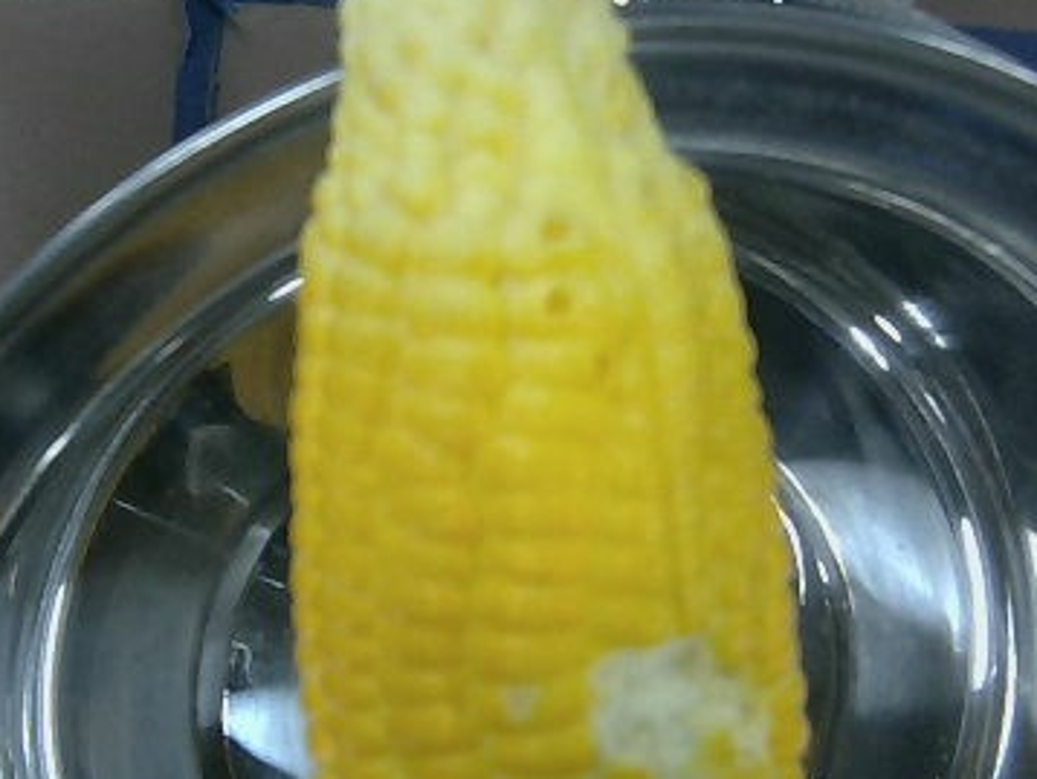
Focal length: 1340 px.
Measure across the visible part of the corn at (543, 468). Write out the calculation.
Actual size ≈ 4.3 cm
Edges: (295, 497), (770, 442)
Apparent size = √((770 - 295)² + (497 - 442)²) = 478 px
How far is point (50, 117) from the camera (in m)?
0.276
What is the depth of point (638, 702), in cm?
11.2
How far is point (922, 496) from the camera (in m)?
0.265
